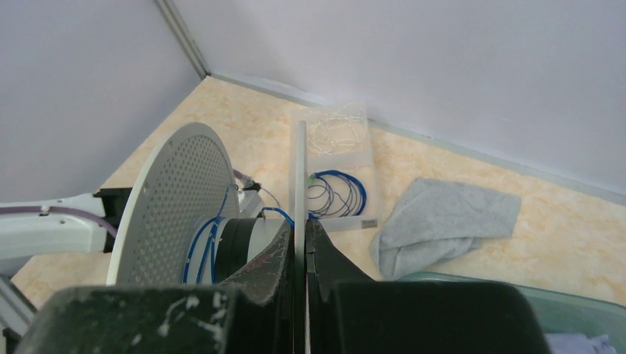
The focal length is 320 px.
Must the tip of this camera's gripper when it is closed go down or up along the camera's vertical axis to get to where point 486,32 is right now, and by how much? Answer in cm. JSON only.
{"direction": "up", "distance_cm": 24.6}

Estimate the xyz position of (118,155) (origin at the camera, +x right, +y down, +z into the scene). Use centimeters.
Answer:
(-54.0, -6.5, 87.9)

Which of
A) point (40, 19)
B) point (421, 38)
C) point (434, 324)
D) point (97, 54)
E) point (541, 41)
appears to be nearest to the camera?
point (434, 324)

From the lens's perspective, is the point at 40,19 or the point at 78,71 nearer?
the point at 40,19

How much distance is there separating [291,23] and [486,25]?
0.380 meters

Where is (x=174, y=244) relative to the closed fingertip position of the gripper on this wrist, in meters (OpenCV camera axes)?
(-0.063, 0.011, 0.004)

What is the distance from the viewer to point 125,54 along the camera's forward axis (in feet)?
2.627

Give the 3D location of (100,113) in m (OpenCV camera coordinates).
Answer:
(-0.538, -0.165, 0.798)

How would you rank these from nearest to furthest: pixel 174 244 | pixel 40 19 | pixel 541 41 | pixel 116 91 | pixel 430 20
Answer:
1. pixel 174 244
2. pixel 541 41
3. pixel 430 20
4. pixel 40 19
5. pixel 116 91

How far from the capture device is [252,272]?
0.083m

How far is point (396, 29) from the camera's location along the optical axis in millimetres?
563

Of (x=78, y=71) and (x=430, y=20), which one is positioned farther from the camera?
(x=78, y=71)

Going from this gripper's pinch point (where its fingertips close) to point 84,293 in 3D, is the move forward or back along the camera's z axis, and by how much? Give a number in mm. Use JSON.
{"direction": "back", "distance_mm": 116}

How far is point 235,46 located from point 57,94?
42.6cm

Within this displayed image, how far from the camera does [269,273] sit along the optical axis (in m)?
0.082

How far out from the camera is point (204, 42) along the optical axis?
905 millimetres

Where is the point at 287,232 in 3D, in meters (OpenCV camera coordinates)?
(-0.009, 0.020, 0.118)

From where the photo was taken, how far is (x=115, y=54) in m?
0.781

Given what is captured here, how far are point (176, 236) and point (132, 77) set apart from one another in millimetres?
847

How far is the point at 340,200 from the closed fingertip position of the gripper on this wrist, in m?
0.509

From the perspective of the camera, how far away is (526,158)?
629mm

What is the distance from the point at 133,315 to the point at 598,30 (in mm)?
582

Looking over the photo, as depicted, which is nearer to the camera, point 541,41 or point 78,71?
point 541,41

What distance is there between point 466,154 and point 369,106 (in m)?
0.240

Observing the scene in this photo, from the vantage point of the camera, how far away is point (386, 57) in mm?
622

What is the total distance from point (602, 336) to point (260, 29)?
83.2 cm

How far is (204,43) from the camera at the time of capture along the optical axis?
90.5cm
